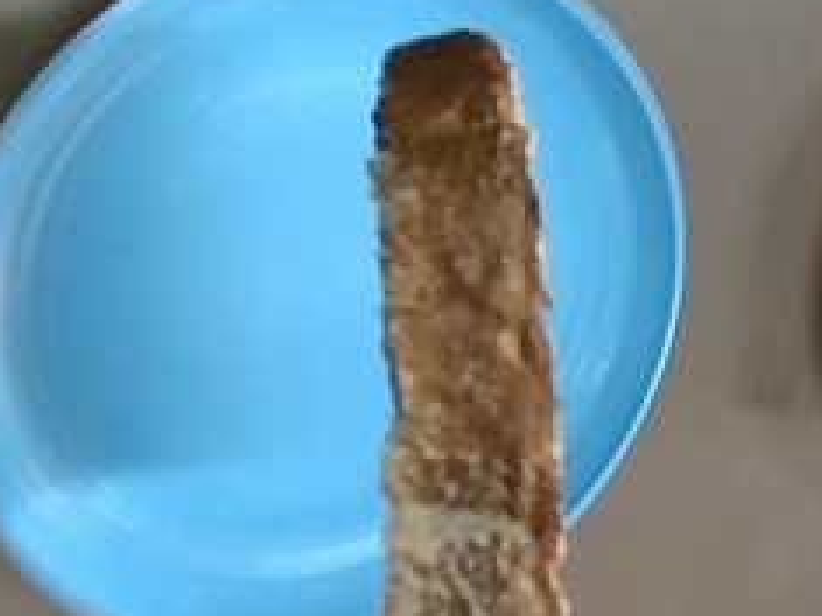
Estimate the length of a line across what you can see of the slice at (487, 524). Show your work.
True size ≈ 1.6 cm
Edges: (385, 529), (559, 521)
Size in the image = √((559 - 385)² + (529 - 521)²) = 174 px
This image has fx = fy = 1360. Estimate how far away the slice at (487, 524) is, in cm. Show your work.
Depth = focal length × true size / size in the image = 1360 × 1.6 / 174 = 12.5 cm
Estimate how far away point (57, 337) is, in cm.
32.7
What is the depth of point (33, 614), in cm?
35.5
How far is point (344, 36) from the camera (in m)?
0.344
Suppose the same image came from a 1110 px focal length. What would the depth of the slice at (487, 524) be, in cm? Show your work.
Depth = focal length × true size / size in the image = 1110 × 1.6 / 174 = 10.2 cm
